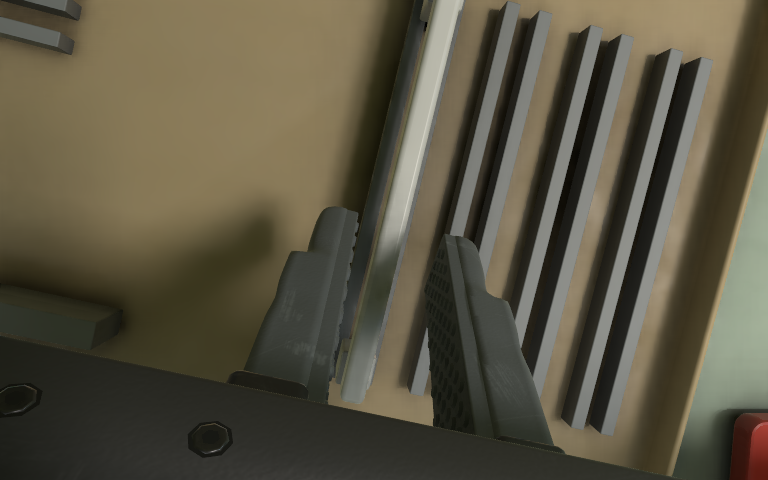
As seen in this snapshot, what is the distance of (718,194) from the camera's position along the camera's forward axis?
0.206m

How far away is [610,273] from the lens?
201 millimetres

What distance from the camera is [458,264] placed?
0.134 m

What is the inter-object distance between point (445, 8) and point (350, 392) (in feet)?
0.411

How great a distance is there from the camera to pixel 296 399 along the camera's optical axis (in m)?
0.064

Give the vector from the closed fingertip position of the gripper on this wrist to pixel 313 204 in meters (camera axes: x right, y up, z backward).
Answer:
(-0.030, 0.017, -0.046)

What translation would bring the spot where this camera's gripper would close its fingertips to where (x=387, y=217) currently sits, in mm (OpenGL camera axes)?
(-2, 10, -11)

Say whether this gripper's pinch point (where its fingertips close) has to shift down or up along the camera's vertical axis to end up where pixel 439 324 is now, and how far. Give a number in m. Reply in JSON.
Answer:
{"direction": "down", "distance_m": 0.018}

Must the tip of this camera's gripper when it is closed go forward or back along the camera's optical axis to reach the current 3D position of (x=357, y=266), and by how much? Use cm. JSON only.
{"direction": "forward", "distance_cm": 3.9}

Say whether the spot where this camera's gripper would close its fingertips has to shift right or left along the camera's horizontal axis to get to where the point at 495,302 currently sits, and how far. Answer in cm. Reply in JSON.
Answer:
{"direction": "right", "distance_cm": 2.4}

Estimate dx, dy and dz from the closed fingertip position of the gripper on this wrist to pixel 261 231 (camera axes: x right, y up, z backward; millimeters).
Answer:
(-50, 6, -45)

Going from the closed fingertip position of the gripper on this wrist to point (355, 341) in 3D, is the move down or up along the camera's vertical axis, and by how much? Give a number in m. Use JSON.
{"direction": "down", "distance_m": 0.030}

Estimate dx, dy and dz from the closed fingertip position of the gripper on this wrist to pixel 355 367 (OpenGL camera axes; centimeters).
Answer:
(-1.2, -3.8, -1.3)

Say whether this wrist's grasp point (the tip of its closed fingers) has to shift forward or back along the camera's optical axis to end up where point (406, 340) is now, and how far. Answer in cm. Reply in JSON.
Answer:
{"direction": "forward", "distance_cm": 5.3}

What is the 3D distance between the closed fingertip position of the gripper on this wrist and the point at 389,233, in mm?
12

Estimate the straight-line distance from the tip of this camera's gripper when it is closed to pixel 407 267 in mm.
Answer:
52

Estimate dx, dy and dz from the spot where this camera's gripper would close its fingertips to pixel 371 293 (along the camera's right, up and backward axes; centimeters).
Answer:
(-0.7, -1.4, -1.2)

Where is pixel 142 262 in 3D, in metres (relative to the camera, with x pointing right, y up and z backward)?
(-0.092, -0.009, -0.195)
